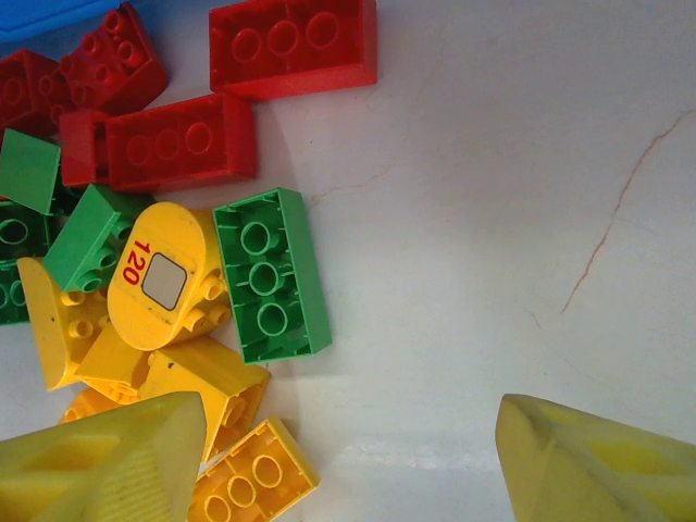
In the real scene, pixel [108, 259] and pixel [29, 22] are separated by 116 millimeters, point to point.
Along the optical axis, pixel [108, 259] is offset behind pixel [158, 450] by 119 millimeters.
The depth of pixel [362, 133] is 171 millimeters.
Measured in 3D, the distance from pixel [226, 221] to pixel [158, 450] is 112 millimeters.
The real-world distance between pixel [362, 133] and pixel [384, 283] is approximately 61 millimeters.
The range from the camera to pixel [113, 182] is 185 millimeters.
Pixel [226, 221] appears at a camera distance of 172 millimeters.
